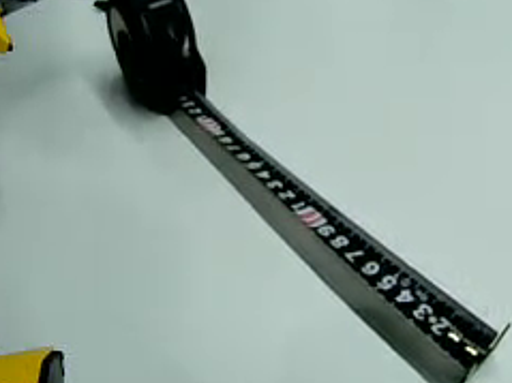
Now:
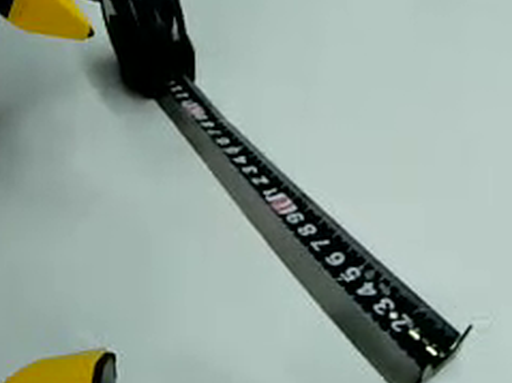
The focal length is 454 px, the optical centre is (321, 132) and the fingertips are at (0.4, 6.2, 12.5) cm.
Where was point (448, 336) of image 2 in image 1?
[486, 337]
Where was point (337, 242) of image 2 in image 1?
[370, 253]
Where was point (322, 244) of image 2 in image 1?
[356, 255]
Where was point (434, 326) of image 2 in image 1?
[473, 328]
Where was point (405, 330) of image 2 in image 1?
[445, 333]
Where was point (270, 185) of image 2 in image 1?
[297, 199]
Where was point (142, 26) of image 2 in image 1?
[154, 42]
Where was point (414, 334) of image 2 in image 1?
[454, 336]
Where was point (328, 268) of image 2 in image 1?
[366, 278]
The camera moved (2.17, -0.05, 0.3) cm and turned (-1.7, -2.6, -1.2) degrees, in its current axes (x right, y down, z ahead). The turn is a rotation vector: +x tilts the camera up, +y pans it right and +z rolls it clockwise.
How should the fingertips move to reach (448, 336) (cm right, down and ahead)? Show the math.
In image 1: (486, 337)
Lens distortion: too large to triangulate
Depth by eye ≈ 15.1 cm
Right of the camera ≈ 4.7 cm
Down from the camera ≈ 7.6 cm
Offset = (right, down, depth) − fingertips = (4.7, 7.6, 15.1) − (0.4, 6.2, 12.5) = (4.3, 1.4, 2.6) cm
Is that point where the fingertips would close? no
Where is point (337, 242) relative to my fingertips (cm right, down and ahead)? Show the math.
In image 1: (370, 253)
Lens distortion: small
With the camera's turn undone = (370, 253) rotated by (1.7, 2.6, 1.2) degrees = (388, 241)
Shift in x = 388 − 337 = 51 px
Pixels from centre = 388 − 321 = 67 px
Depth = (focal length × move right − pixels from centre × move ahead) ÷ shift = (454 × 2.17 − 67 × 0.3) ÷ 51 = (985.18 − 20.1) ÷ 51 = 965.08 ÷ 51 = 18.9 cm
Right of the camera = (x − centre x) × depth ÷ focal length = (337 − 321) × 18.9 ÷ 454 = 0.7 cm
Down from the camera = (y − centre y) × depth ÷ focal length = (242 − 132) × 18.9 ÷ 454 = 4.6 cm
Offset = (right, down, depth) − fingertips = (0.7, 4.6, 18.9) − (0.4, 6.2, 12.5) = (0.3, -1.6, 6.4) cm
Is that point where the fingertips would close? no
